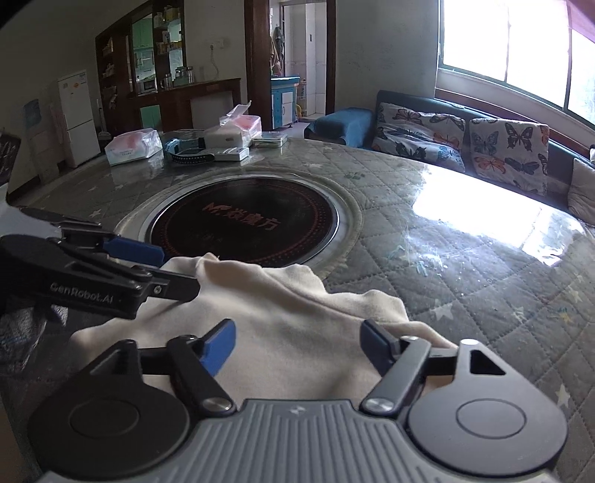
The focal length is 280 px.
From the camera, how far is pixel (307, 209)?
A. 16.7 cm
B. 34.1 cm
B.
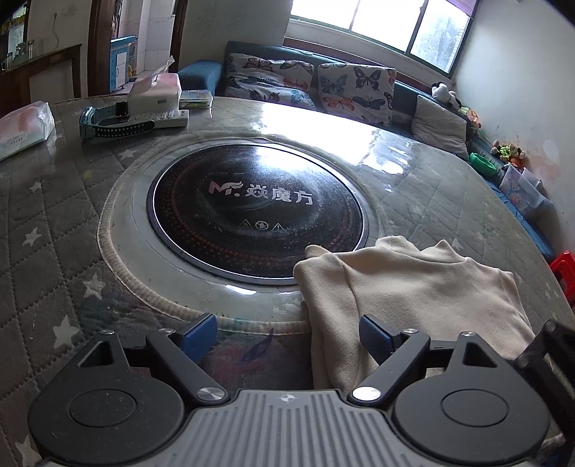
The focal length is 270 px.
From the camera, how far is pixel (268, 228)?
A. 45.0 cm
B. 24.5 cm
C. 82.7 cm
B.
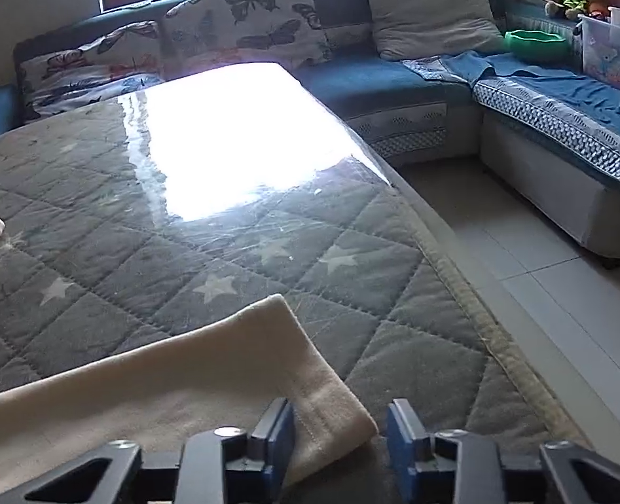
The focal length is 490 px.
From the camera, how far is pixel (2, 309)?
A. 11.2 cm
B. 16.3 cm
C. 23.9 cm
C.
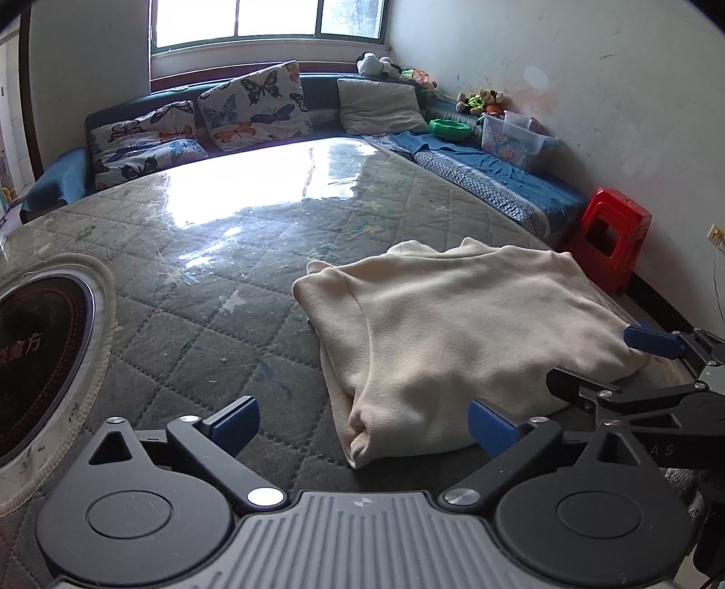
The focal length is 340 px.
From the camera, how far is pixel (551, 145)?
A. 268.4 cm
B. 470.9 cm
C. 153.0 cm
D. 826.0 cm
C.
